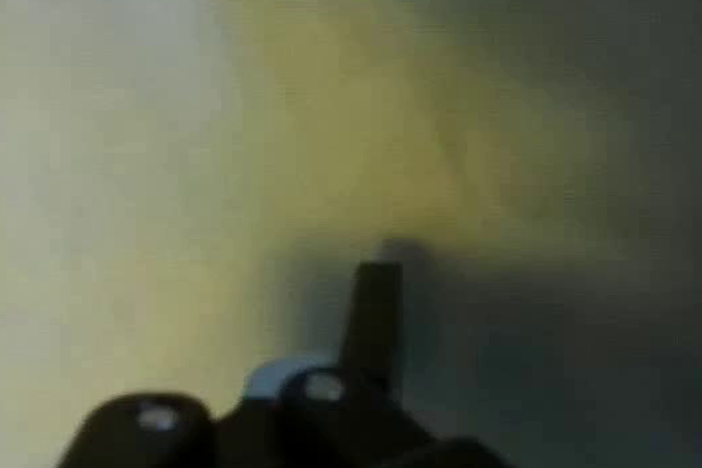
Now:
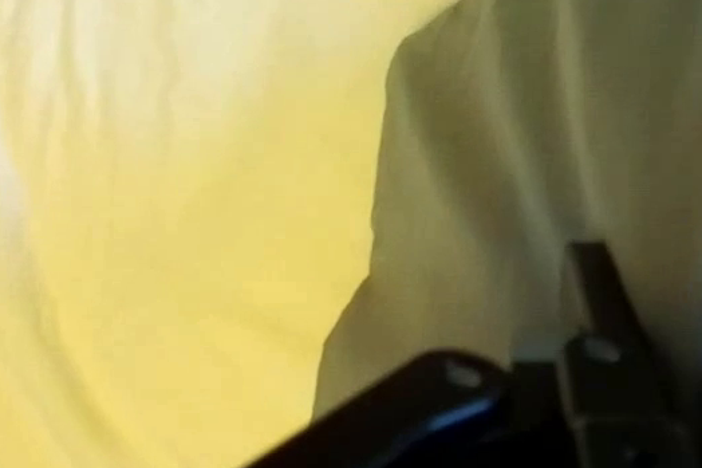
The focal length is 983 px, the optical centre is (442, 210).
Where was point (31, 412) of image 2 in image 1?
out of view
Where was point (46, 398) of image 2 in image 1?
out of view
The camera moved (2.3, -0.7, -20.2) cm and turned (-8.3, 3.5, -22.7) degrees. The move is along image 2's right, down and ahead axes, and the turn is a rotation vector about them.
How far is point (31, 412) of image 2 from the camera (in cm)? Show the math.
Same point in image 1: out of view, so can't triangulate
Depth by eye: about 42.8 cm
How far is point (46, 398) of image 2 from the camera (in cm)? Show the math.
Same point in image 1: out of view, so can't triangulate
Depth by eye: about 42.5 cm
